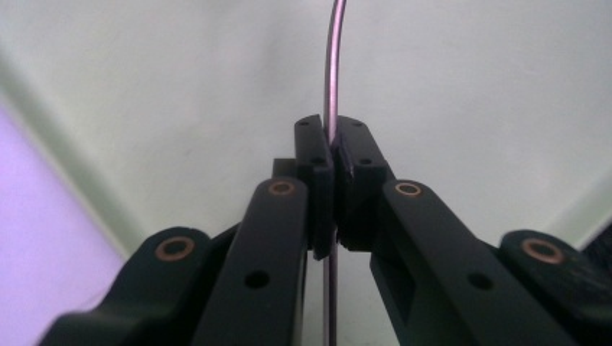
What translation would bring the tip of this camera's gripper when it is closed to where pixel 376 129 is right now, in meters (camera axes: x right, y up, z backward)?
(0.027, 0.016, -0.035)

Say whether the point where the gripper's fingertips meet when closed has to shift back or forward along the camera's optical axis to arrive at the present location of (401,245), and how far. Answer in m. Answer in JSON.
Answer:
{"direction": "back", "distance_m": 0.039}

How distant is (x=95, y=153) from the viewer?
0.120 meters

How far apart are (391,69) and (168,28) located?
0.322ft

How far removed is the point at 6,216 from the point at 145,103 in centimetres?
6.4

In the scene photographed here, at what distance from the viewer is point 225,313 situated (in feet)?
0.157

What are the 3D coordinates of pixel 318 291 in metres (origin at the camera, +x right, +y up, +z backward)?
(0.005, -0.051, -0.134)

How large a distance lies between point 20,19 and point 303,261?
0.139m

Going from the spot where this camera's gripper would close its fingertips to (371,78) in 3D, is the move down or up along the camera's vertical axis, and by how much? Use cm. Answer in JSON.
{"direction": "up", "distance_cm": 3.9}

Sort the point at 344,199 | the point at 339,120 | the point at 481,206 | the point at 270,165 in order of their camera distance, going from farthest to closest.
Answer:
the point at 481,206, the point at 270,165, the point at 339,120, the point at 344,199

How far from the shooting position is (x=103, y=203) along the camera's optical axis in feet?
0.396

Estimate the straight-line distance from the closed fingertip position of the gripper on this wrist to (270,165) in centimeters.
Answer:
3.2

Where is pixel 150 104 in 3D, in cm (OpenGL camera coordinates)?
(-6.2, 2.7, -12.4)

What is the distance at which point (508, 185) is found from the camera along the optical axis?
0.157 m

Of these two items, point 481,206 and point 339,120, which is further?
point 481,206

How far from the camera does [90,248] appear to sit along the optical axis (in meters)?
0.120

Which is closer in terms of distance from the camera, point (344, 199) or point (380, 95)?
point (344, 199)

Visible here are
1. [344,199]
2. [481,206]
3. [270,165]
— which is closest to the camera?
[344,199]

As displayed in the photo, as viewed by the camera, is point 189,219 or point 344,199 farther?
point 189,219

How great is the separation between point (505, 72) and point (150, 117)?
6.67 inches

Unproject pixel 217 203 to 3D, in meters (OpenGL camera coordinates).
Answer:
(-0.036, -0.013, -0.128)

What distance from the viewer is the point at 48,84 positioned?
0.384 feet

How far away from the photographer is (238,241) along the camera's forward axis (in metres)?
0.062

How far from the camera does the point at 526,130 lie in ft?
0.524

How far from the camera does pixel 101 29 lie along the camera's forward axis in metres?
0.121

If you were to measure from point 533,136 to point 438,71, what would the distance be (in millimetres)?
63

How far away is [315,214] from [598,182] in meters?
0.174
